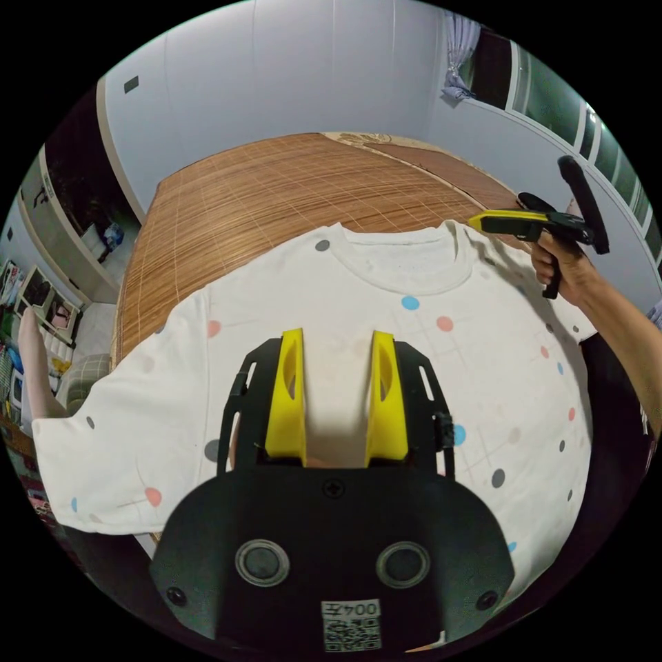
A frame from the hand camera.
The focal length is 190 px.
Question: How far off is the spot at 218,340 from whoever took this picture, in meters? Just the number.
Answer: 0.183

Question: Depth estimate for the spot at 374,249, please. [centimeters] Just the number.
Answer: 25.7

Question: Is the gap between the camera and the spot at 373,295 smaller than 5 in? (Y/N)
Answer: N.

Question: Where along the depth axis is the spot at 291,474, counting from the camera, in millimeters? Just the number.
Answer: 49

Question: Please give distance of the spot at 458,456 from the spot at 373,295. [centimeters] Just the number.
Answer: 19.3

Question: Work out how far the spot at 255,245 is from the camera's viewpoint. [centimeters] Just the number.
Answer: 26.0

